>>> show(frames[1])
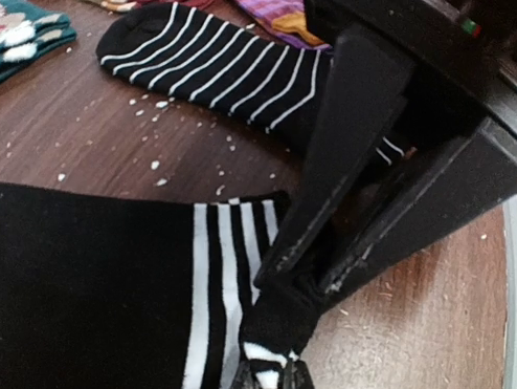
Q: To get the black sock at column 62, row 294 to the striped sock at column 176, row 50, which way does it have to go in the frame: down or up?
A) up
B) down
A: A)
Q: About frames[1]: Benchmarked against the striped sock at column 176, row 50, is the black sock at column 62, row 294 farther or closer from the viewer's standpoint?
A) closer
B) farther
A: A)
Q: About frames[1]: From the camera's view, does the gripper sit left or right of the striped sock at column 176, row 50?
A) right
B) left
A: A)
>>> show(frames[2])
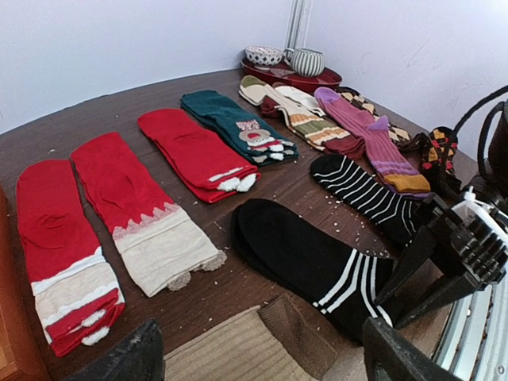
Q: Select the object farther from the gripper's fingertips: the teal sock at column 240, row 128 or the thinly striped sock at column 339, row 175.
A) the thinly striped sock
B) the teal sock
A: B)
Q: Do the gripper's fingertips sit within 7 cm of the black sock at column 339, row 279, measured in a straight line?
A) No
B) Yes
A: A)
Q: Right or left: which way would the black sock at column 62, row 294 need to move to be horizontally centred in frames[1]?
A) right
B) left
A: A)
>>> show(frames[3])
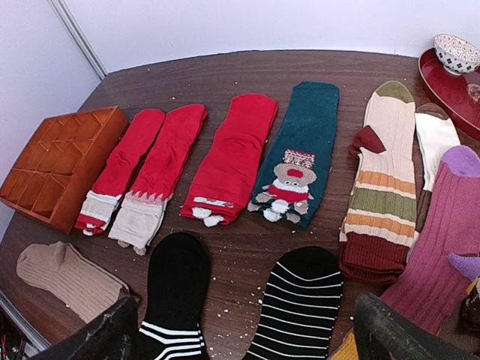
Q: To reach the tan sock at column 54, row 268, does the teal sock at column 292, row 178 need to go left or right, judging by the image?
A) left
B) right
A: A)
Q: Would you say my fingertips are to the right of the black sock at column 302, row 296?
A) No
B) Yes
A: A)
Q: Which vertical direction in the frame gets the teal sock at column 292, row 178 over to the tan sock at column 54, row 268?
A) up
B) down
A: B)
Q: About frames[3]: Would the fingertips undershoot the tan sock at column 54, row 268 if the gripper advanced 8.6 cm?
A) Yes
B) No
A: A)
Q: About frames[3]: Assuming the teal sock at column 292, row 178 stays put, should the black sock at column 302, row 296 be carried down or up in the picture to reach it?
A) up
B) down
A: A)
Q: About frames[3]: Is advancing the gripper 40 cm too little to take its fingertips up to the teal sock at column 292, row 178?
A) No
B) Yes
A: A)
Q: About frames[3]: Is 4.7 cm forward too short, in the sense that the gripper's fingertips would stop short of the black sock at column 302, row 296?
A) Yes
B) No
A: A)
